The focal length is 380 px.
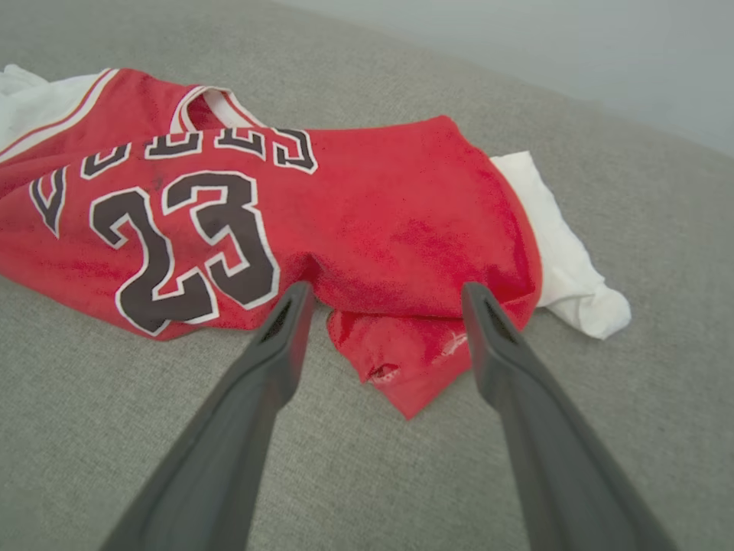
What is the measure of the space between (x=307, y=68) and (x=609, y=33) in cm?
34.9

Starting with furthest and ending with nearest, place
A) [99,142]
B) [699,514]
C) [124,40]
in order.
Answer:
[124,40] → [99,142] → [699,514]

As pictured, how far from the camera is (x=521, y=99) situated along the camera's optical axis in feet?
1.03

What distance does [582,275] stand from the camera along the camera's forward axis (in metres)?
0.20

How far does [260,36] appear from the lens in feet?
1.13

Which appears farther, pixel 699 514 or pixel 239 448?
pixel 699 514

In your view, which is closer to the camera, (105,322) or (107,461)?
(107,461)

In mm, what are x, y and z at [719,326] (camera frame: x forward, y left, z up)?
(207, -209, -30)

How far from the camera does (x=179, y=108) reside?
0.836ft

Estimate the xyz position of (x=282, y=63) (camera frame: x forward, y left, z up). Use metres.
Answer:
(0.319, 0.072, 0.183)

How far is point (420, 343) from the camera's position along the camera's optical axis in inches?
6.77

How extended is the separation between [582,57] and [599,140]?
221mm

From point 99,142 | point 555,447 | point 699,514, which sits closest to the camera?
point 555,447

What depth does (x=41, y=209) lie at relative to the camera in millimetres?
193

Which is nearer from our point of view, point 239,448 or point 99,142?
point 239,448

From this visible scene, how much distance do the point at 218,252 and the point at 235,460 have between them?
127 millimetres

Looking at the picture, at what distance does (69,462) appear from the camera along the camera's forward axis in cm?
17.6

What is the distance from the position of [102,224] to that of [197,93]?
13.1 cm

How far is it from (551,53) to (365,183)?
0.40 meters

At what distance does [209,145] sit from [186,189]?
0.118ft

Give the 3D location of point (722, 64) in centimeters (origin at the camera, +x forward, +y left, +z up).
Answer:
(36.9, -38.6, 22.9)

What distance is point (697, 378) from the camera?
19.1cm

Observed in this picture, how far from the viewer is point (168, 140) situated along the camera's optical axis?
0.665 feet
